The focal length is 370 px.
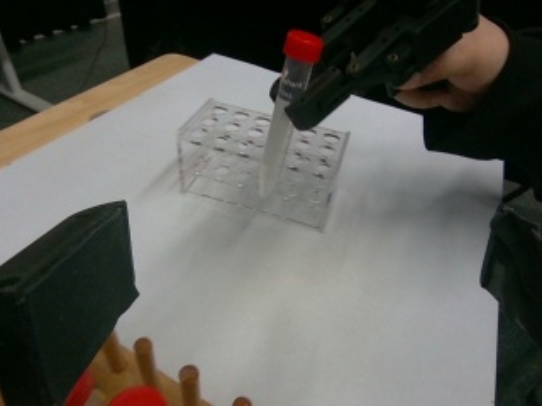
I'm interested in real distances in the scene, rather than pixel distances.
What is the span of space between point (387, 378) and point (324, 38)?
0.24 metres

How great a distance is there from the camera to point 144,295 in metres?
0.30

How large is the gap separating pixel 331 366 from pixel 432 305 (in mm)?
110

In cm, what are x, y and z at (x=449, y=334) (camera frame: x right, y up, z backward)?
(14.5, -10.6, -29.5)

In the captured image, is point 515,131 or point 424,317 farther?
point 424,317

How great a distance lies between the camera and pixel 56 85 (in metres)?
1.76

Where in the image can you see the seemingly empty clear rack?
(231,141)

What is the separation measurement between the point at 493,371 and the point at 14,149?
54.9cm

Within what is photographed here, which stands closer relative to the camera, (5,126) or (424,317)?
(424,317)

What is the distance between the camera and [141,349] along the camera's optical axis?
19.2cm

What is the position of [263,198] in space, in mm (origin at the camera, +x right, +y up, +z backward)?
(-7, 4, -366)

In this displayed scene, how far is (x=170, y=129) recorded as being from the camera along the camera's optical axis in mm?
478

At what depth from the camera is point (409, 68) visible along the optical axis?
215 mm

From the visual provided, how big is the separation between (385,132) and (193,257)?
13.20 inches

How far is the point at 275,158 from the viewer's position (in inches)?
9.98

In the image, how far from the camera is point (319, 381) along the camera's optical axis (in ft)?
0.85

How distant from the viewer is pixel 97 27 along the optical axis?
7.726 feet
